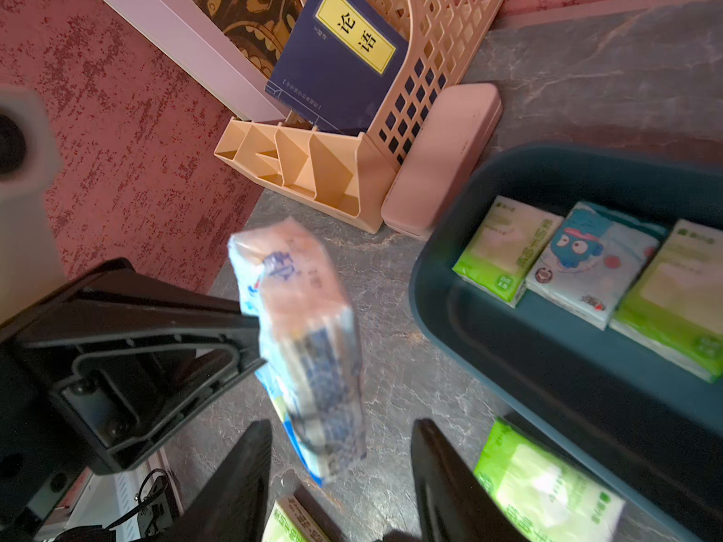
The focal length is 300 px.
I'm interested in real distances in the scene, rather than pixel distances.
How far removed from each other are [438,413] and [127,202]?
20.96 inches

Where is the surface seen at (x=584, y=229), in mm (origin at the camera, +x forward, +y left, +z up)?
(232, -158, 28)

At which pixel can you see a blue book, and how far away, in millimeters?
(335, 60), 337 millimeters

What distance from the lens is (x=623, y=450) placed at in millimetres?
209

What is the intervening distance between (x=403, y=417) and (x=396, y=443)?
0.023 metres

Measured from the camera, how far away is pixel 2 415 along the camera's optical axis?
0.084m

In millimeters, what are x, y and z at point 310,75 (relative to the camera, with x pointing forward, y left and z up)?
(335, 58, 205)

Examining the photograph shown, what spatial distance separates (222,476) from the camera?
6.9cm

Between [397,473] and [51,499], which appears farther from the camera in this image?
[397,473]

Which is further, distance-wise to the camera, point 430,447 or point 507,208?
point 507,208

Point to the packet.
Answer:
[303,337]

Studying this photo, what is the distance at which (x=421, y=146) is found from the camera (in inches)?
13.46

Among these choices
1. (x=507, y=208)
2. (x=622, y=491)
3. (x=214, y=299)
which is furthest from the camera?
(x=507, y=208)

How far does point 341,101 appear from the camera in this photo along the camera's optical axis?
34.9 cm

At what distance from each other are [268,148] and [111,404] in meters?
0.430

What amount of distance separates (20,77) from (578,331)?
0.648 m

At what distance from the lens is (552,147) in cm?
23.0

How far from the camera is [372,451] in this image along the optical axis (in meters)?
0.295

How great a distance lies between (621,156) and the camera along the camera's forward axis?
0.206 metres
